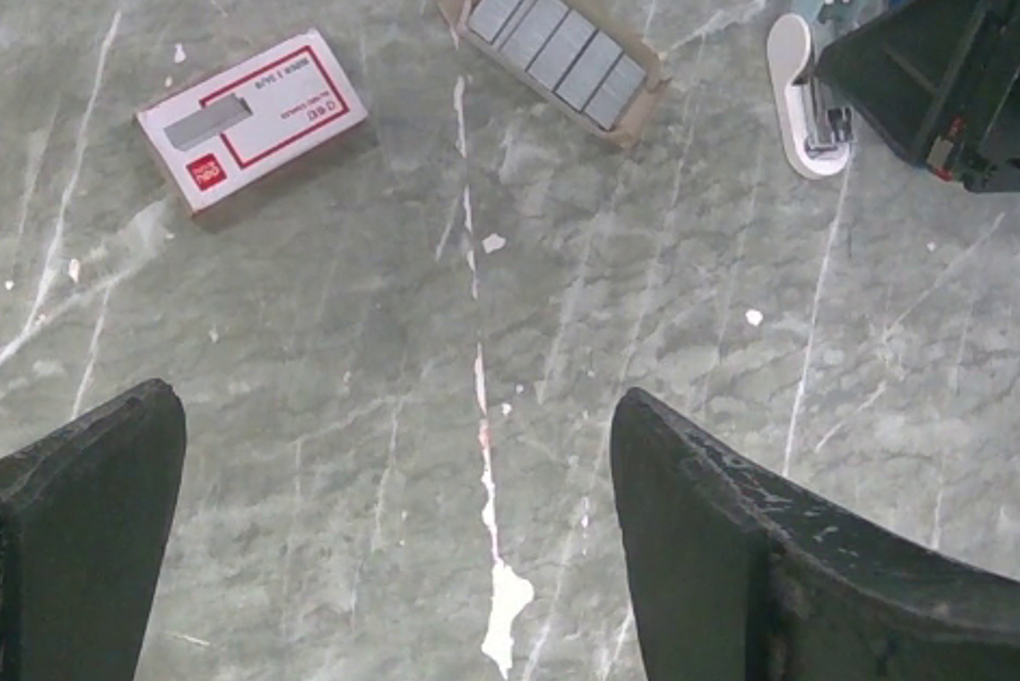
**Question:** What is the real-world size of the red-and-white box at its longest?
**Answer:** It's about 6.8 cm long.

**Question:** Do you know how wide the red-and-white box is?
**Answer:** 3.7 cm or so.

